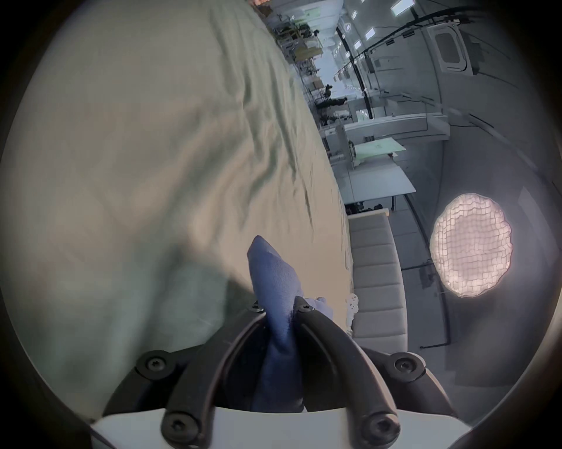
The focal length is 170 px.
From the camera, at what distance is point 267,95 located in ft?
0.971

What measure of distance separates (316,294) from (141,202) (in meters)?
0.394

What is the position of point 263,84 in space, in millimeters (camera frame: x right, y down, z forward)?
(-40, -316, 286)

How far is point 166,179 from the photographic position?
104 millimetres

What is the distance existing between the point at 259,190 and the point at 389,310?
103.9 cm

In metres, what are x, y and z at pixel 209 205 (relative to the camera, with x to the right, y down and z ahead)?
(-0.065, -0.018, 0.142)

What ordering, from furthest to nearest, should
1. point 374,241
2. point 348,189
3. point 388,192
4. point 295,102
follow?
1. point 348,189
2. point 388,192
3. point 374,241
4. point 295,102

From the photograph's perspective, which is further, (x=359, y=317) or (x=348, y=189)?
(x=348, y=189)

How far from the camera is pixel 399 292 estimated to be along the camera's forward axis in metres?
0.816

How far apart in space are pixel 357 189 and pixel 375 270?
98.58 inches

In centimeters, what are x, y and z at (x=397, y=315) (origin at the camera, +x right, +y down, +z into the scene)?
(68.2, 53.6, 73.4)

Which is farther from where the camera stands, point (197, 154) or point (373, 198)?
point (373, 198)

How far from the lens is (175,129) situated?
0.364ft

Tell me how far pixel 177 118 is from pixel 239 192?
106 millimetres

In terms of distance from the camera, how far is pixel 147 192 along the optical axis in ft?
0.294

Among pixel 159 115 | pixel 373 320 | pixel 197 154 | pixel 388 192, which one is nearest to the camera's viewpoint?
pixel 159 115

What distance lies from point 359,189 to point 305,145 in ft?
9.750

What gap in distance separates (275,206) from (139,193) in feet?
0.642

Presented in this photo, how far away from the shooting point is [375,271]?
983mm

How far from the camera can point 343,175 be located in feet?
12.112

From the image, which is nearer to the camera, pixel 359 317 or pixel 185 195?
pixel 185 195

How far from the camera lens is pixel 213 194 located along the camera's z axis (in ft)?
0.488

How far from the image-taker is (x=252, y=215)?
0.663 feet
